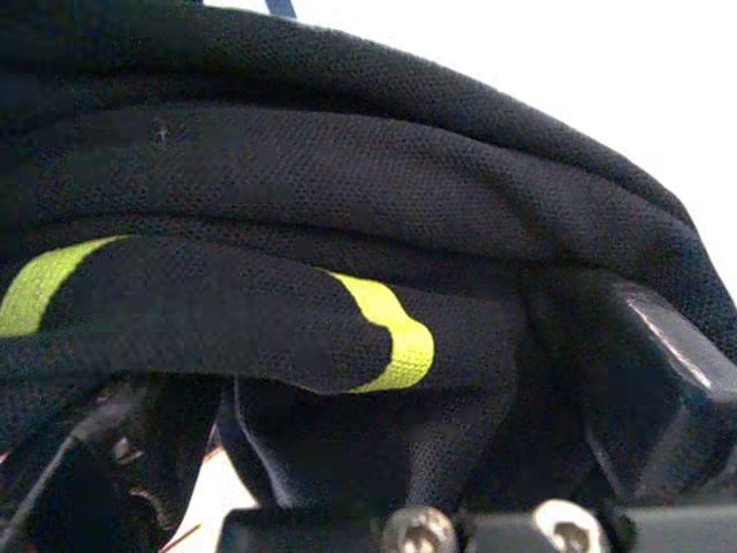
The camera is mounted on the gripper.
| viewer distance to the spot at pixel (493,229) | 2.8 inches |
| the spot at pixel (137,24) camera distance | 2.5 inches |
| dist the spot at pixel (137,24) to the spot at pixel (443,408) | 2.9 inches |
